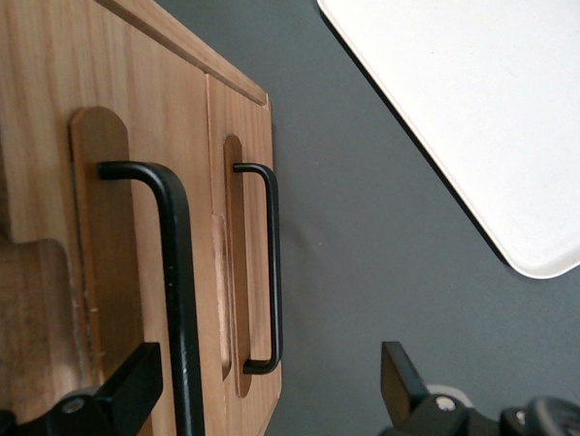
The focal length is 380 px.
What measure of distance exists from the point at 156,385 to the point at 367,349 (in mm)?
326

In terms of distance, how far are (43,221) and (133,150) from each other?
5.7 centimetres

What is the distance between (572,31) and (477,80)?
0.286ft

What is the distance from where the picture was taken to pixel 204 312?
0.238 m

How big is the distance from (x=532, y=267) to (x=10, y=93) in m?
0.425

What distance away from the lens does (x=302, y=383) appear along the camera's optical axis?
44.0 cm

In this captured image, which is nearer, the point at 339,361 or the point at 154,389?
the point at 154,389

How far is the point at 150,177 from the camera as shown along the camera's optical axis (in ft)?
0.453

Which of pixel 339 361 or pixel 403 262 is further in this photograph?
pixel 339 361

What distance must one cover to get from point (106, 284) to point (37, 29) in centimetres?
9.1

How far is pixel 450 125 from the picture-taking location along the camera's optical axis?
36.9cm

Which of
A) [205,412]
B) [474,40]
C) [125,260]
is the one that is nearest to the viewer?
[125,260]

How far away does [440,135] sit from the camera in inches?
14.66

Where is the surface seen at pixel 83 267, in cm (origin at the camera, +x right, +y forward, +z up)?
(-7.6, 13.7, -1.8)

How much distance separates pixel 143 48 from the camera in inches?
6.98

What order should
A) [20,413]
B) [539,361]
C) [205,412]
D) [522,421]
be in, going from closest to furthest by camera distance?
[522,421] → [20,413] → [205,412] → [539,361]

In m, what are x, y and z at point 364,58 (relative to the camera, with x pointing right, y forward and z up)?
(0.075, 0.378, 0.161)

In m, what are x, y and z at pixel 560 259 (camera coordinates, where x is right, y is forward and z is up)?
(0.265, 0.363, -0.041)

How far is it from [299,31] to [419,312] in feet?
1.063

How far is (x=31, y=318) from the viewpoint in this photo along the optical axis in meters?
0.119

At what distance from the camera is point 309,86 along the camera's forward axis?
1.299 feet

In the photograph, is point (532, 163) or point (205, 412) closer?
point (205, 412)

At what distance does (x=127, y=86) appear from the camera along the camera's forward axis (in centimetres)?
16.6
